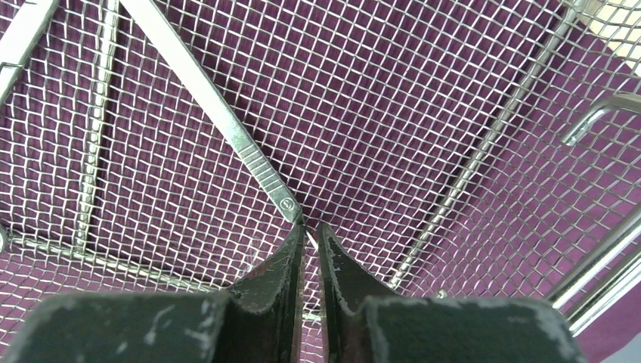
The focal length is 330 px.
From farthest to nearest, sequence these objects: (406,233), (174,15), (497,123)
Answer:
(406,233) > (497,123) > (174,15)

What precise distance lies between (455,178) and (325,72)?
0.249 ft

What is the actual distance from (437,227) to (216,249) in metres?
0.109

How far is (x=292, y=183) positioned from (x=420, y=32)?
0.079 meters

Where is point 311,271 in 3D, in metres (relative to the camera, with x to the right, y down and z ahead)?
(-0.005, 0.046, 0.169)

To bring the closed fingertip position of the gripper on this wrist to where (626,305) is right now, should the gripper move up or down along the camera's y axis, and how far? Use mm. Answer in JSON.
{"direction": "down", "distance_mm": 53}

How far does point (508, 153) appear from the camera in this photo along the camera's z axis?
5.60 inches

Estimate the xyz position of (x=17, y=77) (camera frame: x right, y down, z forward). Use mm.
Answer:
(-111, -39, 118)

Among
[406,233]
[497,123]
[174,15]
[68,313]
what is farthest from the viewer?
[406,233]

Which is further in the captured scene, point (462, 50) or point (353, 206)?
point (353, 206)

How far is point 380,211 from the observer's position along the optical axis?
0.511 feet

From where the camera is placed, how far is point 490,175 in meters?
0.148

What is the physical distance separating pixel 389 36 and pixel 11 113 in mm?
147

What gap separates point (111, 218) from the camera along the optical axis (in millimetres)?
150

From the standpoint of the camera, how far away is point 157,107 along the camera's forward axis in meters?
0.127

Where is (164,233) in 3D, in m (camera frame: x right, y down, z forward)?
(-0.074, 0.024, 0.154)

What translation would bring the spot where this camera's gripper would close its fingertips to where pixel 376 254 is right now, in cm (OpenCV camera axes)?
(3.2, 1.6, 1.8)

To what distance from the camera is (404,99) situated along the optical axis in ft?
0.427

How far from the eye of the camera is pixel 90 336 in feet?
0.099

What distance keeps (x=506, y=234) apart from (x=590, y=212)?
34 millimetres

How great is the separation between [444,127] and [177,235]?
0.429 ft

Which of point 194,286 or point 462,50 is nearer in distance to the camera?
point 462,50

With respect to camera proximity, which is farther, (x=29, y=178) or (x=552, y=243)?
(x=29, y=178)

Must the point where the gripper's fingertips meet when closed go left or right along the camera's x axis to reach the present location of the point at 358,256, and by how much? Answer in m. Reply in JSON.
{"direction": "right", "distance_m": 0.023}

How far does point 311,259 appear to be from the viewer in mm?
164

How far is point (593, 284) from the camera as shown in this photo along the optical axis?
9.2cm

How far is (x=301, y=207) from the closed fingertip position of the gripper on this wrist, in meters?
0.011
